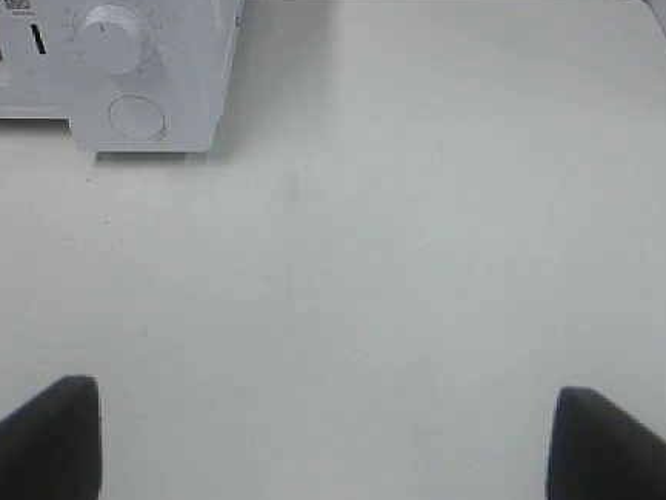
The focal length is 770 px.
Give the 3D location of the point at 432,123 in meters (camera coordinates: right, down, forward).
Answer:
(0.073, -0.092, 0.558)

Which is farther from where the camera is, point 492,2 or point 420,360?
point 492,2

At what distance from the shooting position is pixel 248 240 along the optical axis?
1.581 ft

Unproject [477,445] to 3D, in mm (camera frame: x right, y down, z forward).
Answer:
(72, 97, 387)

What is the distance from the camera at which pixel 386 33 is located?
25.12 inches

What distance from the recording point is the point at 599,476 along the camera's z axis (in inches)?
4.14

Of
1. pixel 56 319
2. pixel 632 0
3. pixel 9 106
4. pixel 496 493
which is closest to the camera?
pixel 496 493

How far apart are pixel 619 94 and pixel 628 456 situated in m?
0.531

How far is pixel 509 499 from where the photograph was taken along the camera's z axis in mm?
367

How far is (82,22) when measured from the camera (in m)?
0.441

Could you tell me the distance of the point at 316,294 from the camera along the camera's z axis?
45.2 cm

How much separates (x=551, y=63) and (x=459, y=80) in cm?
7.7

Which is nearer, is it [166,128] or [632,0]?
[166,128]

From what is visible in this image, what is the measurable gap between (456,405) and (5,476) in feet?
1.102

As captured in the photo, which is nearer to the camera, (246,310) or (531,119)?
(246,310)

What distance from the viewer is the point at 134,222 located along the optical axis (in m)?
0.493

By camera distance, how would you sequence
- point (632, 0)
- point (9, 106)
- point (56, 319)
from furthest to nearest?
point (632, 0), point (9, 106), point (56, 319)

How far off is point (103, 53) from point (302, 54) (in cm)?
21.1

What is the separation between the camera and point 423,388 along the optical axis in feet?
1.341

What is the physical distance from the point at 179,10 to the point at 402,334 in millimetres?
224

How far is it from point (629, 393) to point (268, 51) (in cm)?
38.2

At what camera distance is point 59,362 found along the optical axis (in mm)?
422

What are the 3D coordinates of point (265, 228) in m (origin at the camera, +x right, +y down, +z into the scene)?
(-0.043, -0.014, 0.489)
